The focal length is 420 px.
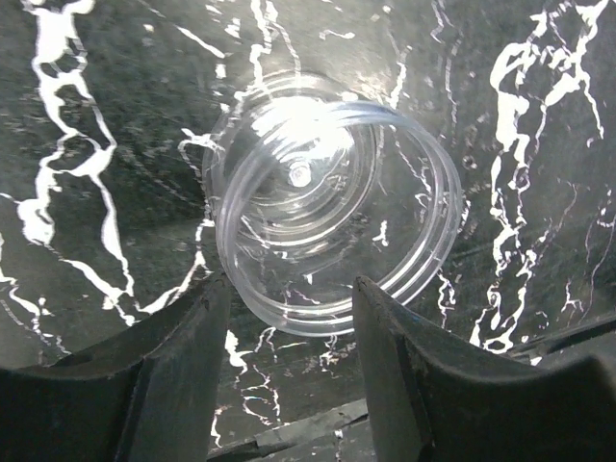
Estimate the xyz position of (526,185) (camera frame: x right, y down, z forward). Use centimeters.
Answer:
(12.1, -2.5, 23.4)

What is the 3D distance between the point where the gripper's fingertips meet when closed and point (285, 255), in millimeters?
58

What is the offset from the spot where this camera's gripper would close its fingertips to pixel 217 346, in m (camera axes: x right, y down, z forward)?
(-0.021, 0.016, -0.024)

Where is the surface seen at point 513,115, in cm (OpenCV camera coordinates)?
(10.2, -5.7, 20.8)

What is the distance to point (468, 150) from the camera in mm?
211

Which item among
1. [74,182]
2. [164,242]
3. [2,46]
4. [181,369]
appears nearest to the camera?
[181,369]

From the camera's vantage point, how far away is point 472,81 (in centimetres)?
19.2

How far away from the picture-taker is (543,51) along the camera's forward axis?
195mm

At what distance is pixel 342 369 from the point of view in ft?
0.872

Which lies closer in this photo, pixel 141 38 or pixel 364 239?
pixel 141 38

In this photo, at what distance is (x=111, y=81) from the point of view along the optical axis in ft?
0.484

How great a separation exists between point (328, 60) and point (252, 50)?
1.23 inches

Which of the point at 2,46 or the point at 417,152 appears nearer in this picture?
the point at 2,46

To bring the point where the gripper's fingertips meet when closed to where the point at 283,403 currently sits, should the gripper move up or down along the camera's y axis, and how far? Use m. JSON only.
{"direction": "down", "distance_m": 0.092}

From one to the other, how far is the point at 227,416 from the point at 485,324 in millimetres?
183

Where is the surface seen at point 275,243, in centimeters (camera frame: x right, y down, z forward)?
(-1.6, 0.6, 20.1)

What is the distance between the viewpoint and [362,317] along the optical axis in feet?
0.412

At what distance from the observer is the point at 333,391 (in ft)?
0.903

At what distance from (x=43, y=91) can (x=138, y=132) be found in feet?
0.110

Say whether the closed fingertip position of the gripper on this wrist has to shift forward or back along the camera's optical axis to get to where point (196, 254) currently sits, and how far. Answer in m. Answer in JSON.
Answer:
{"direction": "forward", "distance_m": 0.044}

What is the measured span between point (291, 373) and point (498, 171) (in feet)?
0.543

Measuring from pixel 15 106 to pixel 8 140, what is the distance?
0.043 ft

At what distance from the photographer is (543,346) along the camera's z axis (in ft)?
1.081

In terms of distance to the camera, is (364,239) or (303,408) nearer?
(364,239)

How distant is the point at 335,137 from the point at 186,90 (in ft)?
0.212

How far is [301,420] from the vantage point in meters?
0.287

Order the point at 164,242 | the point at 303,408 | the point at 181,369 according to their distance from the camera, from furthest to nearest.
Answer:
the point at 303,408, the point at 164,242, the point at 181,369
